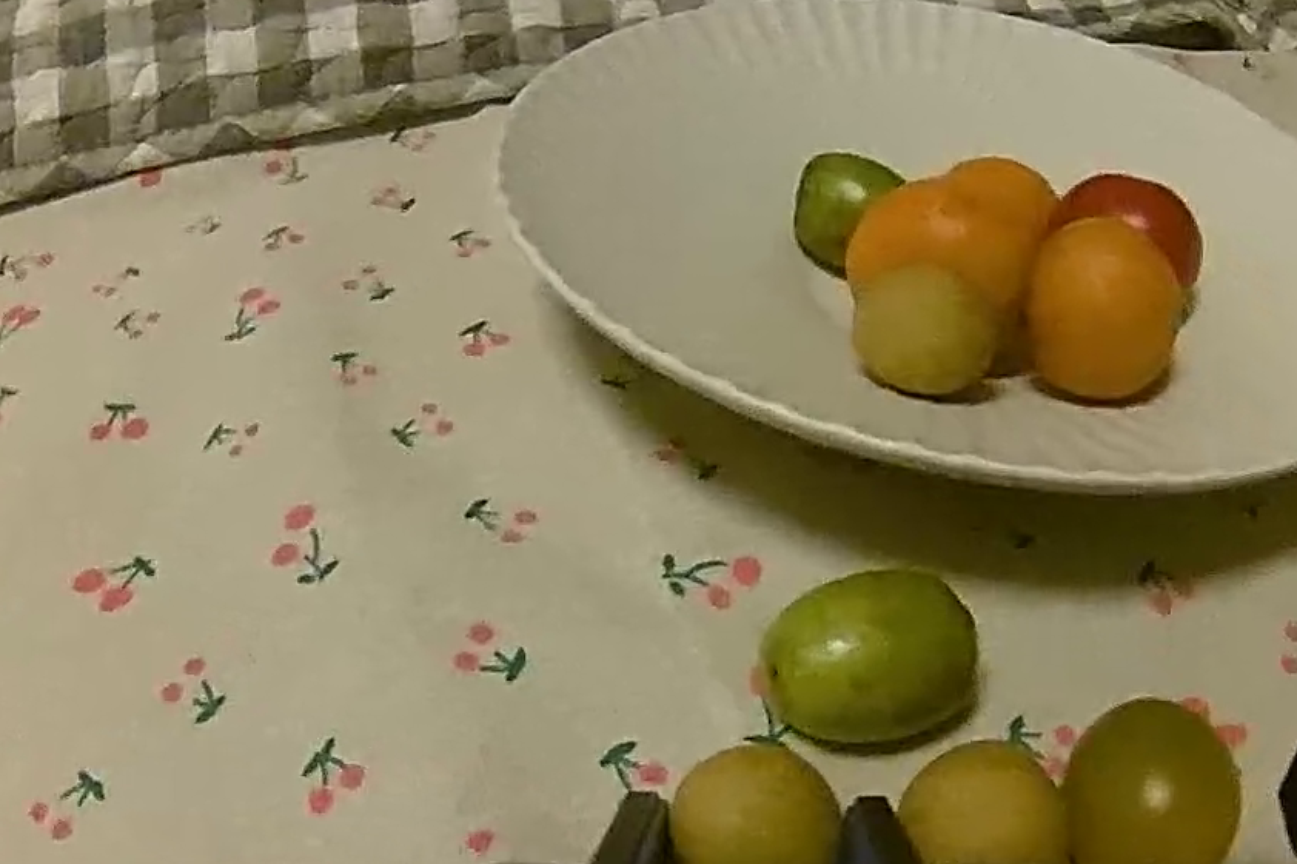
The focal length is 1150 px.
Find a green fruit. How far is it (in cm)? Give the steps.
Position in the image: (871, 661)
Endpoints: (764, 672), (976, 643)
Span in pixels = √((976 − 764)² + (672 − 643)²) = 214 px
Real span ≈ 3.4 cm
Depth = focal length × real span ÷ span in pixels = 1150 × 3.4 ÷ 214 = 18.3 cm
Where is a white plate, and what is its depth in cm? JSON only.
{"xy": [649, 160], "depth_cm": 26.5}
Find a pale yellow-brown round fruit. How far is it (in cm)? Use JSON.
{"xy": [752, 813], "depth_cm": 14.6}
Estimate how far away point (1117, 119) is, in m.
0.302
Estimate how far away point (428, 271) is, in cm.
26.8
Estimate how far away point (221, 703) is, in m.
0.180
